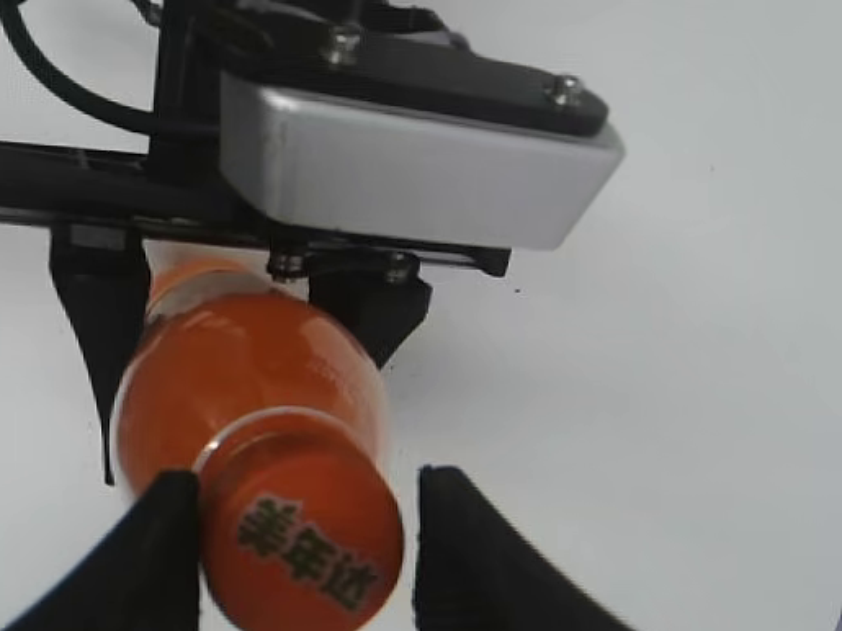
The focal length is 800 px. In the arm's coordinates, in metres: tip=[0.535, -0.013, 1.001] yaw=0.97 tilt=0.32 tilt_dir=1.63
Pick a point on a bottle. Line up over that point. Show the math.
Bottle: at (247, 391)
Spot straight below the gripper: (315, 530)
Offset right in the picture ≈ -0.005 m
Offset up in the picture ≈ 0.016 m
Picture right, in the arm's axes = (cos(yaw), sin(yaw)) = (cos(0.97), sin(0.97)) = (0.565, 0.825)
Picture up, in the arm's axes = (-sin(yaw), cos(yaw)) = (-0.825, 0.565)
Move = offset right × picture right + offset up × picture up = -0.005 × (0.565, 0.825) + 0.016 × (-0.825, 0.565) = (-0.016, 0.005) m
Target = tip + move = (0.535, -0.013) + (-0.016, 0.005) = (0.519, -0.008) m
Distance to move = √((-0.016)² + 0.005²) = 0.017 m
Already lined up (within 0.02 m)? 0.017 < 0.02, so yes
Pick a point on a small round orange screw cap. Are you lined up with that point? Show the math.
Small round orange screw cap: at (303, 527)
Spot straight below the gripper: (315, 530)
Offset right in the picture ≈ -0.005 m
Offset up in the picture ≈ 0.007 m
Picture right, in the arm's axes = (cos(yaw), sin(yaw)) = (cos(0.97), sin(0.97)) = (0.565, 0.825)
Picture up, in the arm's axes = (-sin(yaw), cos(yaw)) = (-0.825, 0.565)
Move = offset right × picture right + offset up × picture up = -0.005 × (0.565, 0.825) + 0.007 × (-0.825, 0.565) = (-0.009, 0.000) m
Target = tip + move = (0.535, -0.013) + (-0.009, 0.000) = (0.526, -0.013) m
Distance to move = √((-0.009)² + 0.000²) = 0.009 m
Lined up (within 0.02 m)? 0.009 < 0.02, so yes
